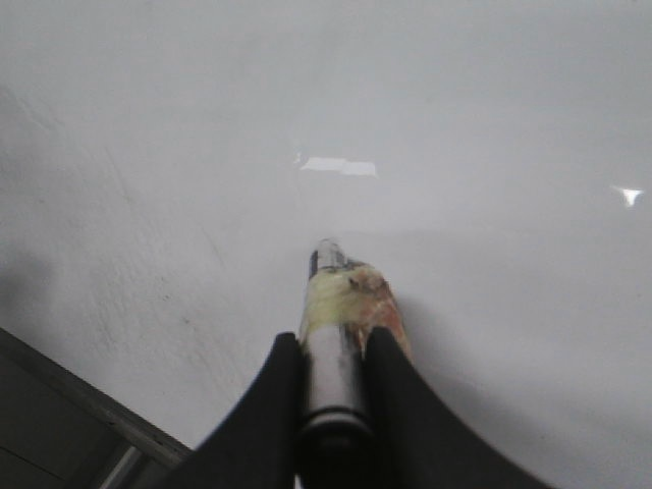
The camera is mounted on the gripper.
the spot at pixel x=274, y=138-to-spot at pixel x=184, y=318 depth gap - 5.6 centimeters.
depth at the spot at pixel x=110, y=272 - 31.7 centimeters.
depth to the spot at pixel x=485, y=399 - 18.7 centimeters.
